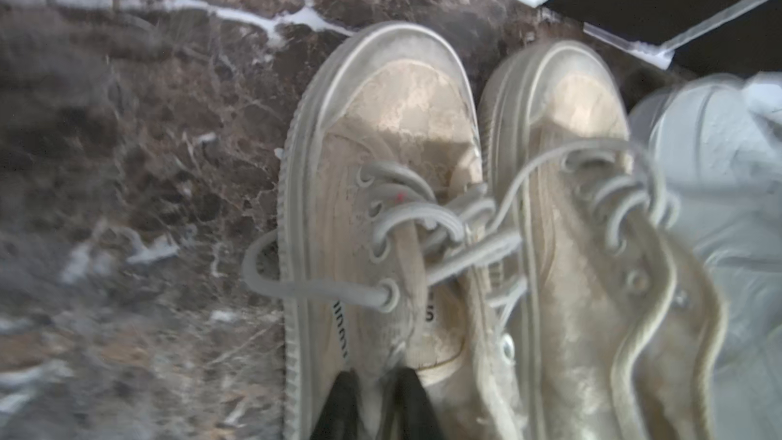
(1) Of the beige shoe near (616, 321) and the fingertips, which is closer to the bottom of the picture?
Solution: the fingertips
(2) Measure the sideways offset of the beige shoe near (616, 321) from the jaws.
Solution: 0.094 m right
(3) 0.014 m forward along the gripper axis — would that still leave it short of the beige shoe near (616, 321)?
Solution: yes
